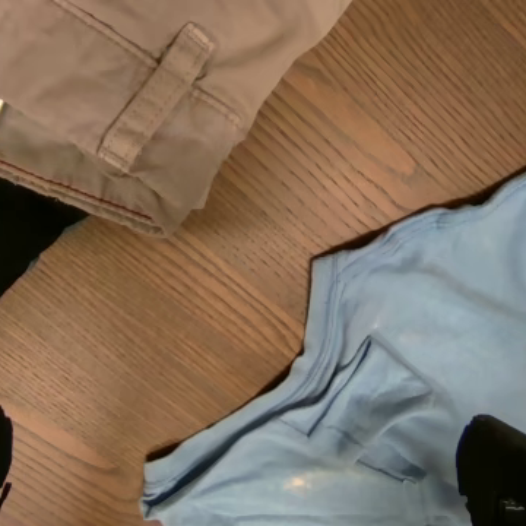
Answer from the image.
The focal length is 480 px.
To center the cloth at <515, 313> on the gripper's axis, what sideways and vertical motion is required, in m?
Right by 0.185 m, down by 0.096 m.
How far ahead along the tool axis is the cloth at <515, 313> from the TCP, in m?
About 0.199 m.
